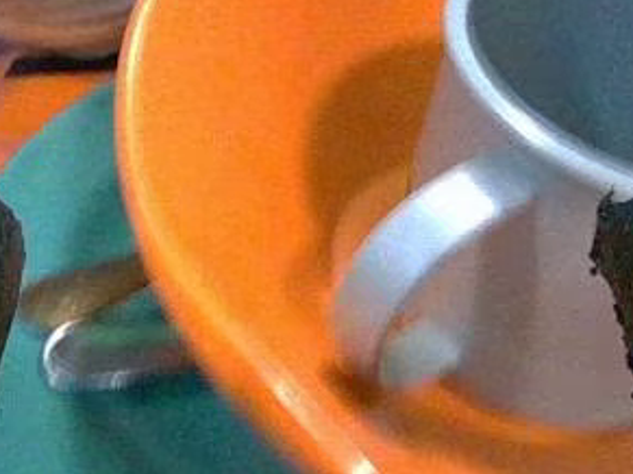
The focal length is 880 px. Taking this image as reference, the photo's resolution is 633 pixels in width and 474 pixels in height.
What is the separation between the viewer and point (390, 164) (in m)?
0.232

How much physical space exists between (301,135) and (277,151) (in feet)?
0.034

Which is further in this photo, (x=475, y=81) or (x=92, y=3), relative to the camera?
(x=92, y=3)

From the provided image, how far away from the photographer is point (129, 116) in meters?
0.177

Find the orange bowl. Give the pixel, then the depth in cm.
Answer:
(272, 209), 20.1 cm

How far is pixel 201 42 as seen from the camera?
0.201 meters

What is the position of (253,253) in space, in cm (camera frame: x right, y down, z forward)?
(-1.3, 0.3, 18.7)

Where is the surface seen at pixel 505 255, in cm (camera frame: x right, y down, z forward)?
(3.5, 0.3, 17.0)

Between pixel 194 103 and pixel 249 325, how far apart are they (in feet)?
0.191

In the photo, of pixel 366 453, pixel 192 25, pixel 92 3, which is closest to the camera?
pixel 366 453

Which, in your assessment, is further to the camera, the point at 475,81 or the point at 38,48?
the point at 38,48

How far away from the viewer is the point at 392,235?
164 mm

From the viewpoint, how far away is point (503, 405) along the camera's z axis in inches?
7.36

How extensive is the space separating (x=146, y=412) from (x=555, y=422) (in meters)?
0.094

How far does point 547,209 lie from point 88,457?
0.379ft

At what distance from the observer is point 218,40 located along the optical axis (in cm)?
20.5

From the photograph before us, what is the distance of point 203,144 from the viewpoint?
19.1 cm

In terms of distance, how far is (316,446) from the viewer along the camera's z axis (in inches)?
5.71
